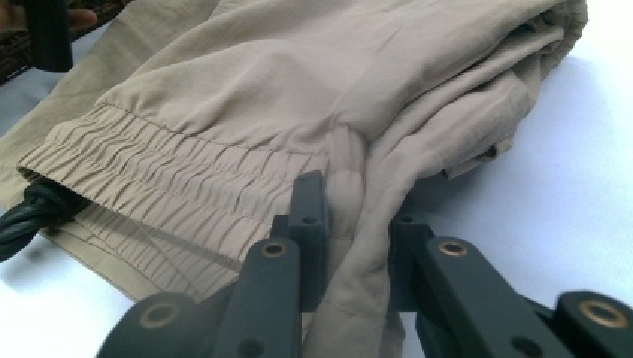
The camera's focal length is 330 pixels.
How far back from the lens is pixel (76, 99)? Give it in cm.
21.2

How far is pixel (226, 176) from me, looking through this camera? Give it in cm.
14.4

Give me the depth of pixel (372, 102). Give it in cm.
10.2

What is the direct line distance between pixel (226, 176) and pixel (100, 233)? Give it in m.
0.078

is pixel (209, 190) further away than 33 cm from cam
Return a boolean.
false

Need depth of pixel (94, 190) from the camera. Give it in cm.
15.8

